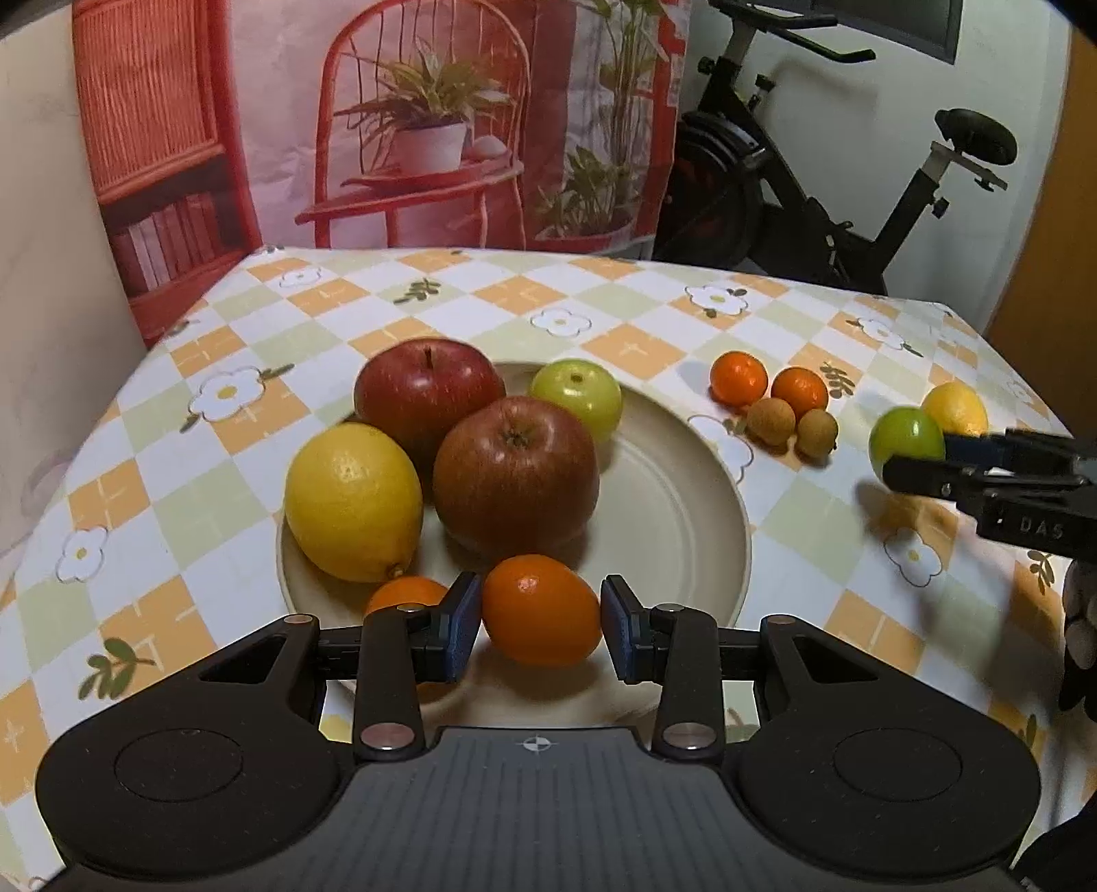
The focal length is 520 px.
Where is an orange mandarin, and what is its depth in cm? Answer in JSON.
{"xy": [540, 611], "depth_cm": 14.1}
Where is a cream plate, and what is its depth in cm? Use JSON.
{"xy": [700, 522], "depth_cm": 22.4}
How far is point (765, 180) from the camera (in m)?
1.117
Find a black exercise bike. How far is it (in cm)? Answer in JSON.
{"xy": [784, 183], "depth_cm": 104.4}
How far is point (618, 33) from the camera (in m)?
0.789
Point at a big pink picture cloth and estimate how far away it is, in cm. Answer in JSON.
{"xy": [384, 124], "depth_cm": 64.2}
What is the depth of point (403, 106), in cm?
64.1
